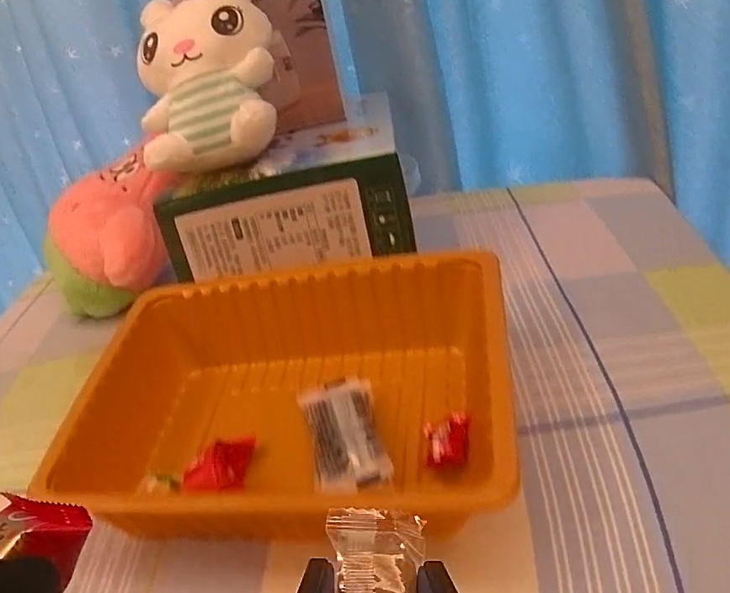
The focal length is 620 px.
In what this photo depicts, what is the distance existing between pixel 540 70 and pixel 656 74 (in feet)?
0.571

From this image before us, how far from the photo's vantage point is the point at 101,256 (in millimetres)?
565

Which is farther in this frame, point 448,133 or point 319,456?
point 448,133

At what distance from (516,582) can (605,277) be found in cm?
30.4

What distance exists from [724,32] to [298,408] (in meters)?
0.646

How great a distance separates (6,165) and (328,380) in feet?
3.113

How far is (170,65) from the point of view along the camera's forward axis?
488mm

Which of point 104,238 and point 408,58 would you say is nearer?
point 104,238

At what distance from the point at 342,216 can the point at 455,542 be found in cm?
27.6

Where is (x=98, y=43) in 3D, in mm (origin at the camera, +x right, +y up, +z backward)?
(-383, 388, -819)

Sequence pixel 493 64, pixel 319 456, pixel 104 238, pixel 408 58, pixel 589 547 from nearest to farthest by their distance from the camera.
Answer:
pixel 589 547, pixel 319 456, pixel 104 238, pixel 408 58, pixel 493 64

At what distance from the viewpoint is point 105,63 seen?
83.4 cm

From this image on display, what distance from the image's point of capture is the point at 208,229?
1.656 ft

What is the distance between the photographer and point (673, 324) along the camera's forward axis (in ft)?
1.426

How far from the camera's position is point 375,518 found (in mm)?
141

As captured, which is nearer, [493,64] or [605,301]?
[605,301]

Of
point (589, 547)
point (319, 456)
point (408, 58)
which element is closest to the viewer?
point (589, 547)

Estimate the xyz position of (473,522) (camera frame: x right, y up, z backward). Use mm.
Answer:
(59, -120, -320)

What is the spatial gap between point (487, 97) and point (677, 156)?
0.815 ft

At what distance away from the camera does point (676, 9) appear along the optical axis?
612 millimetres

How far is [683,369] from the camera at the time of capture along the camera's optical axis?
39.1cm

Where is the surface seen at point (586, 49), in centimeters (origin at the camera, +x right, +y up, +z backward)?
(25.6, 30.5, -68.3)

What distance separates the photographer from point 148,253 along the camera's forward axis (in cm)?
56.0
